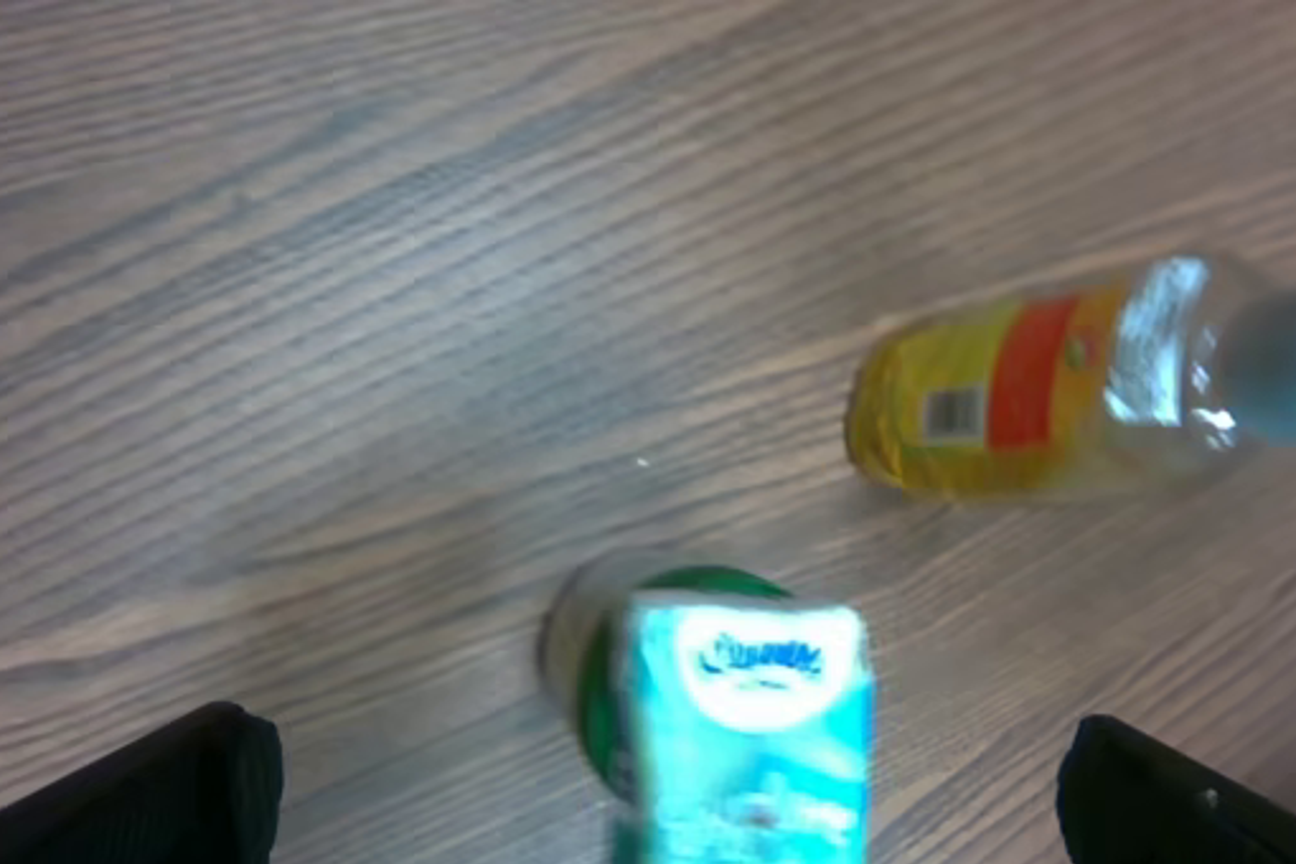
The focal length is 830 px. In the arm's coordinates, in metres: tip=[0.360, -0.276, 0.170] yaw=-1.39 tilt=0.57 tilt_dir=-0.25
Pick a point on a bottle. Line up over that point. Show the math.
Bottle: pixel (1091, 390)
Spot straight below the gripper: (517, 592)
Gap right in the image ~ 0.121 m
Gap up in the image ~ 0.056 m
Image right, in the arm's axes = (cos(yaw), sin(yaw)) = (cos(-1.39), sin(-1.39)) = (0.180, -0.984)
Image up, in the arm's axes = (-sin(yaw), cos(yaw)) = (0.984, 0.180)
Move = gap right * image right + gap up * image up = 0.121 * (0.180, -0.984) + 0.056 * (0.984, 0.180) = (0.077, -0.109) m
Target = tip + move = (0.360, -0.276) + (0.077, -0.109) = (0.437, -0.385) m
Distance to move = sqrt(0.077**2 + (-0.109)**2) = 0.133 m
Already lined up (within 0.02 m)? 0.133 >= 0.02, so no
